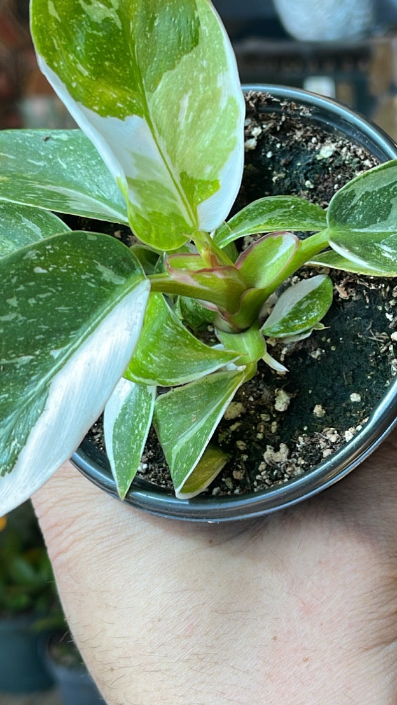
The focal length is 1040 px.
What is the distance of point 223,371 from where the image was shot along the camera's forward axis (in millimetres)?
349

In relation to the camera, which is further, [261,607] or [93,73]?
[261,607]

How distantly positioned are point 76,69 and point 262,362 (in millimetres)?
171

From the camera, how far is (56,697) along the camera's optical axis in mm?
1198

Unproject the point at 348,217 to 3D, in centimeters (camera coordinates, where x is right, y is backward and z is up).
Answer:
(5, -32, 4)

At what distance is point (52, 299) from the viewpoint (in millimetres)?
274

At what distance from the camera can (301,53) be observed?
0.81m

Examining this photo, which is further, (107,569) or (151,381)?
(107,569)

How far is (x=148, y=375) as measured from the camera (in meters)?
0.33

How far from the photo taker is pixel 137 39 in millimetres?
287

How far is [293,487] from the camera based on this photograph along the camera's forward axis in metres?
0.37

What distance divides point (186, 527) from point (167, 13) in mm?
240

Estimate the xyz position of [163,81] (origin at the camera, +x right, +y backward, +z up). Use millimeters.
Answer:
(-10, -296, 78)

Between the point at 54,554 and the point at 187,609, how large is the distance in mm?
90

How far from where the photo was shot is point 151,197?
12.2 inches

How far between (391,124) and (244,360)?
414 mm

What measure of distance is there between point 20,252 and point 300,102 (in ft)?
0.66

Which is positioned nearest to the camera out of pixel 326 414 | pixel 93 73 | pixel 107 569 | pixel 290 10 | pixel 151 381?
pixel 93 73

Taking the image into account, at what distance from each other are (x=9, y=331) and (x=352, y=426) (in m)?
0.16

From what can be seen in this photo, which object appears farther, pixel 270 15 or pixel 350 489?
pixel 270 15

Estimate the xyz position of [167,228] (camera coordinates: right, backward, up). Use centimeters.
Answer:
(-1, -32, 4)

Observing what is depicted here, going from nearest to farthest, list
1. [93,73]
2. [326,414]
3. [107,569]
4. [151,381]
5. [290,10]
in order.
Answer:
[93,73], [151,381], [326,414], [107,569], [290,10]

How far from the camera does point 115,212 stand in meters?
0.34
